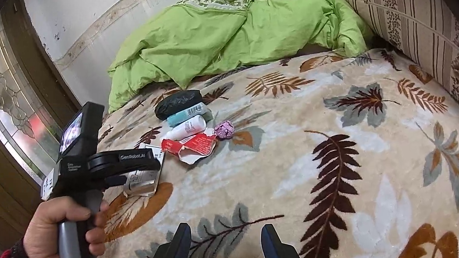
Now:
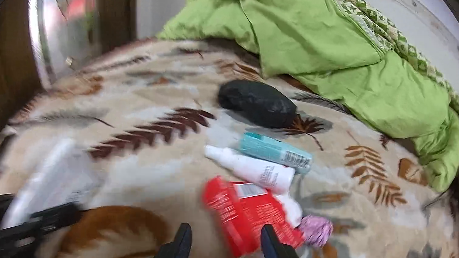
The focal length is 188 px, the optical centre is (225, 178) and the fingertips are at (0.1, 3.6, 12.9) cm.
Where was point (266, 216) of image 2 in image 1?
[196, 142]
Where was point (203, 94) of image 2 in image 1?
[151, 122]
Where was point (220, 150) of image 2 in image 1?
[166, 135]
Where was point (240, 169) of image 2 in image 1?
[176, 134]
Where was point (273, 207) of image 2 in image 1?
[200, 137]
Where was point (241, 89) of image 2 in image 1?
[164, 104]
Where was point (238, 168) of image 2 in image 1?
[175, 134]
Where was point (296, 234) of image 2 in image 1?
[212, 137]
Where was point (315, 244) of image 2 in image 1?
[226, 135]
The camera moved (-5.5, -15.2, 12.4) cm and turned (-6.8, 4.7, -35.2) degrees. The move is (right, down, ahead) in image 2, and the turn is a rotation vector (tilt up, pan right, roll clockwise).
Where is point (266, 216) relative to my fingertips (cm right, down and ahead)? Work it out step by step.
Match in image 1: (196, 142)
Lens distortion: small
With the camera's turn undone = (196, 142) rotated by (6.8, -4.7, 35.2) degrees = (214, 104)
Parallax in y = 104 - 216 = -112 px
Pixels from centre = 104 - 178 = -74 px
Depth = (focal length * move down - pixels from centre * move ahead) / parallax = (188 * (-15.2) - (-74) * 12.4) / (-112) = (-2857.6 - (-917.6)) / (-112) = -1940 / (-112) = 17.3 cm
Right of the camera ~ 3.9 cm
Down from the camera ~ 3.7 cm
From the fingertips = (right, down, depth) - fingertips = (3.9, 3.7, 17.3) - (0.1, 3.6, 12.9) = (3.8, 0.1, 4.4) cm
Would closing now pinch that exact spot? no
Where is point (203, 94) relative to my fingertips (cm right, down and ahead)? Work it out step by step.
Match in image 1: (151, 122)
Lens distortion: too large to triangulate
Depth ~ 28.6 cm
Right of the camera ~ -3.6 cm
Down from the camera ~ -13.8 cm
From the fingertips = (right, down, depth) - fingertips = (-3.6, -13.8, 28.6) - (0.1, 3.6, 12.9) = (-3.7, -17.4, 15.7) cm
Would closing now pinch that exact spot? no
